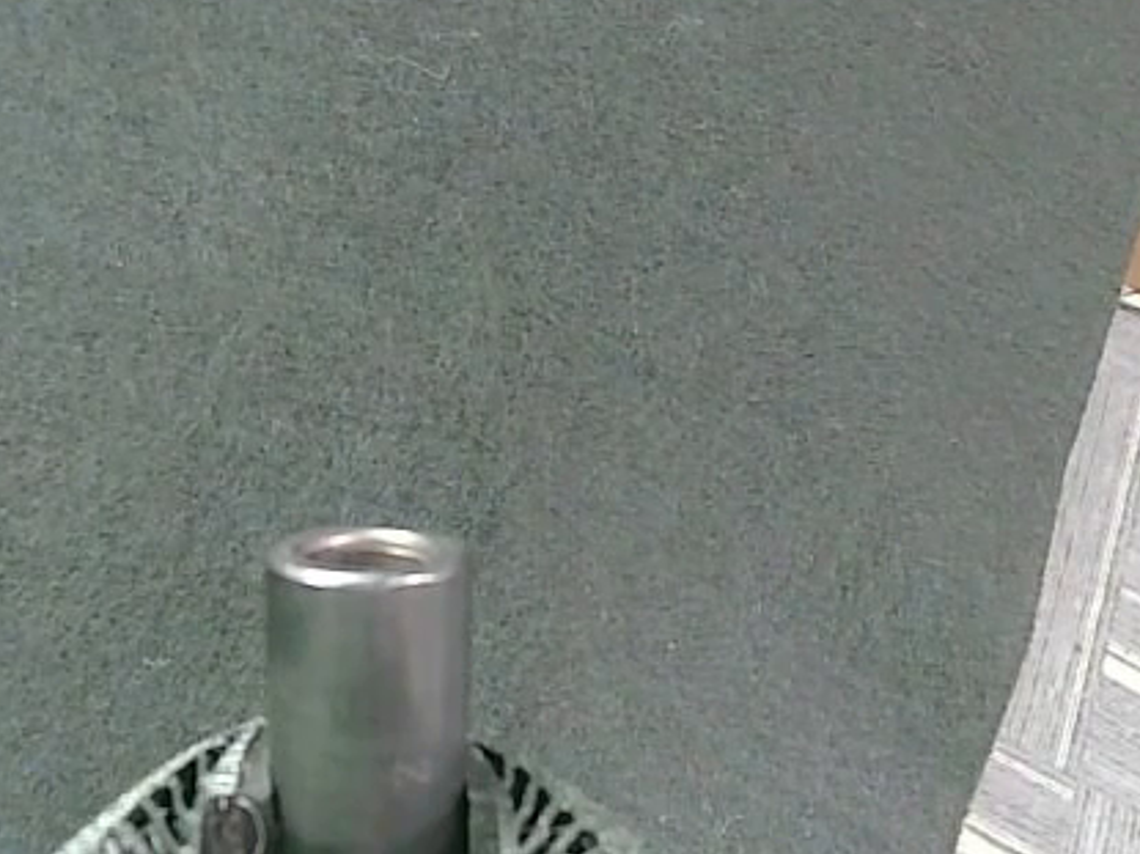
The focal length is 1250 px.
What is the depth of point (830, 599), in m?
0.225
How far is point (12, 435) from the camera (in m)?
0.202
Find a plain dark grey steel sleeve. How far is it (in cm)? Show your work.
Location: (366, 671)
Endpoints: (270, 734), (465, 734)
Apparent size = 465 - 270 = 195 px
True size ~ 1.9 cm
Depth = focal length * true size / apparent size = 1250 * 1.9 / 195 = 12.2 cm
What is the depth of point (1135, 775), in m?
1.135
